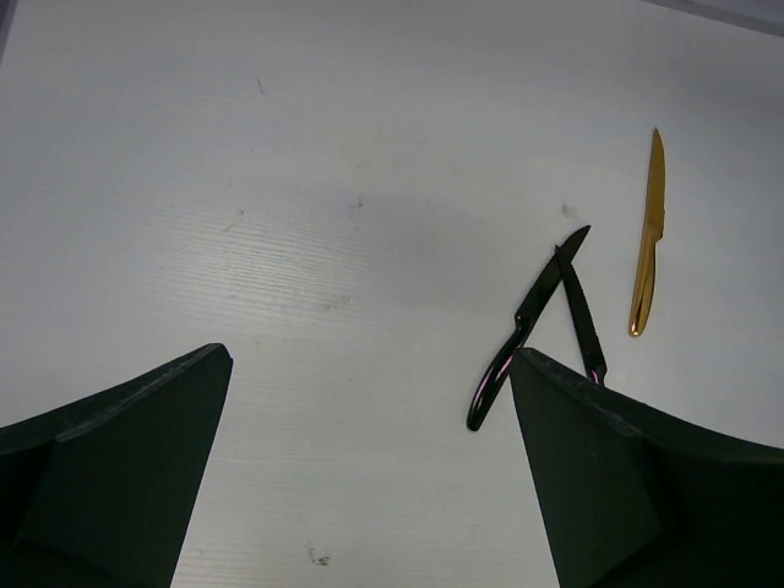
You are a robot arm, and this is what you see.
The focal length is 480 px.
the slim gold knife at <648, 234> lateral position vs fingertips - 25 centimetres to the right
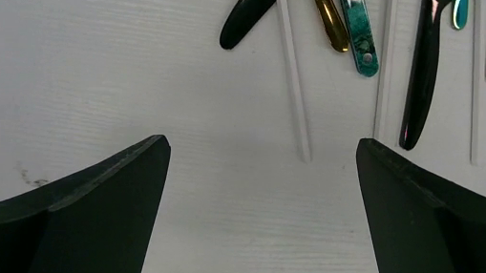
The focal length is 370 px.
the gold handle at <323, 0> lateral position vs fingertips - 3 centimetres to the right
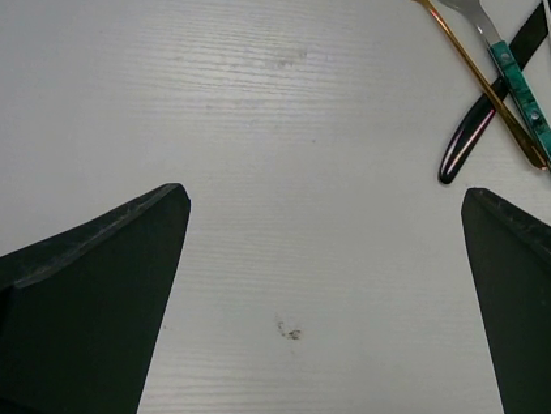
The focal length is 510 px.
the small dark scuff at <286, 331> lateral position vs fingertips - 3 centimetres to the left
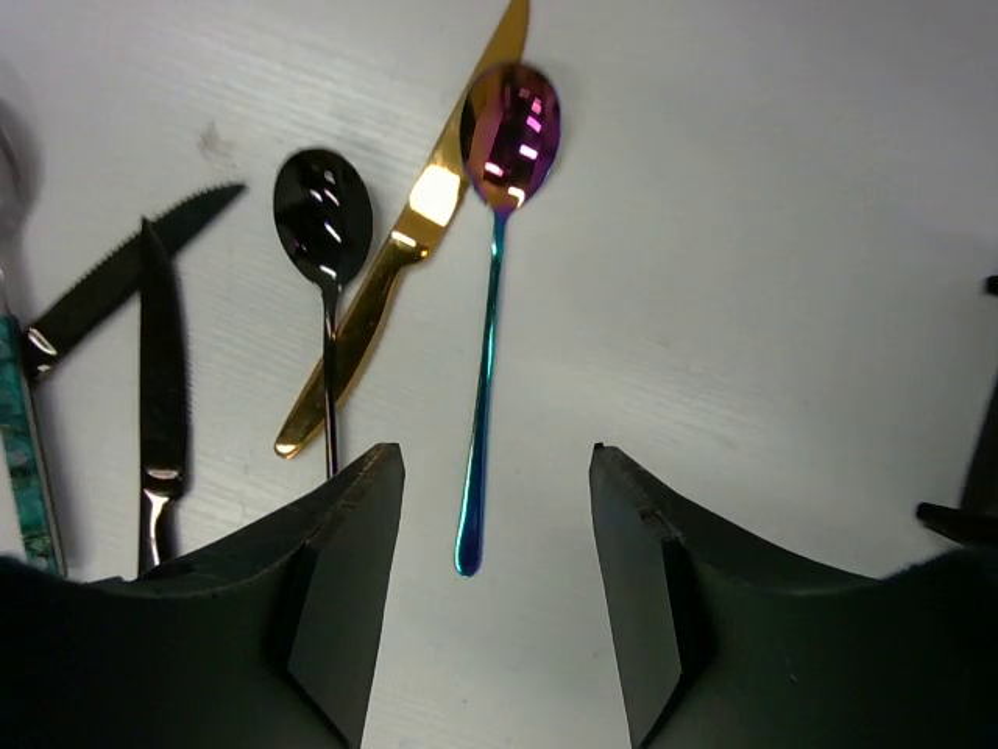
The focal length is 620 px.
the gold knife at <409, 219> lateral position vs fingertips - 4 centimetres to the left
